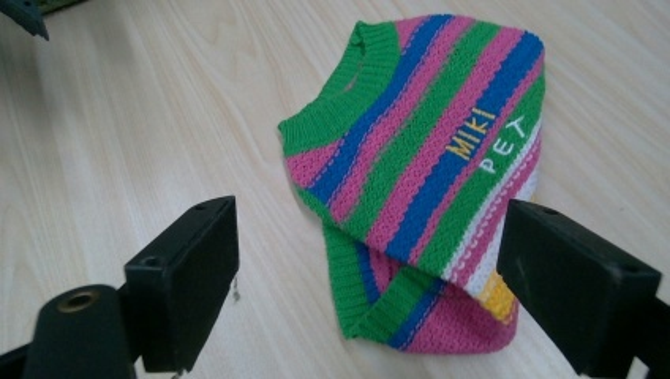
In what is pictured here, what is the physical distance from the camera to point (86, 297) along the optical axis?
61 millimetres

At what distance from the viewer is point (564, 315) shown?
0.073 meters

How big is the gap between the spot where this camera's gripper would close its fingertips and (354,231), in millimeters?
73

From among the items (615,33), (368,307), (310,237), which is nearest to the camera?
(368,307)

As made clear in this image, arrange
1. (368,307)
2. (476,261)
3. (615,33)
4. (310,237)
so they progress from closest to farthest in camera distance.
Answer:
1. (476,261)
2. (368,307)
3. (310,237)
4. (615,33)

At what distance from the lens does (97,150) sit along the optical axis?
23.5 cm

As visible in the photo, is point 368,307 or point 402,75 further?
point 402,75

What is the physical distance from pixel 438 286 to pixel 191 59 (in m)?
0.232

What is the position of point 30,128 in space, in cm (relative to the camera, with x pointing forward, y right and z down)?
(24.8, -22.1, -4.4)

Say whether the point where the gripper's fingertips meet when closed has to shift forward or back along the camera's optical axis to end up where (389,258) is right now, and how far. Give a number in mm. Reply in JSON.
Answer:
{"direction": "forward", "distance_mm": 74}

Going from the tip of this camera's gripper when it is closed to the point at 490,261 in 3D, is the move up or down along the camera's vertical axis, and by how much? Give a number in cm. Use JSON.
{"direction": "down", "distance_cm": 2.5}

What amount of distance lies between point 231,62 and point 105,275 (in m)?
0.164

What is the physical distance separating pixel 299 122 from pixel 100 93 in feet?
0.521

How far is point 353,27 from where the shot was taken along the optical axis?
0.252 m

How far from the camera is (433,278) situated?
0.577ft

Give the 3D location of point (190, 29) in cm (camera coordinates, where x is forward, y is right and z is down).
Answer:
(26.9, -11.3, -12.6)

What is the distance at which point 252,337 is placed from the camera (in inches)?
7.11

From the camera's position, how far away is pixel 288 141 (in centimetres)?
21.1

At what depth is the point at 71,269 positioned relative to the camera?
20.5cm

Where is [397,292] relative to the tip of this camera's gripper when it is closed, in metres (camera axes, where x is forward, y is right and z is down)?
(0.061, 0.023, 0.046)

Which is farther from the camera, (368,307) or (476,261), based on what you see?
(368,307)

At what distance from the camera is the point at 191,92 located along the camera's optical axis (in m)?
0.245

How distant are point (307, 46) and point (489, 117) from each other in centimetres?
13.7

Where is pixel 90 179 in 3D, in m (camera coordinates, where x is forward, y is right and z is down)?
(0.227, -0.162, -0.007)

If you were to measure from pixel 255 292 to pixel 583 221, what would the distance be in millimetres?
184

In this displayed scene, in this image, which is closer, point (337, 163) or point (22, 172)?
point (337, 163)

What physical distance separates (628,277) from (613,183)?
170mm
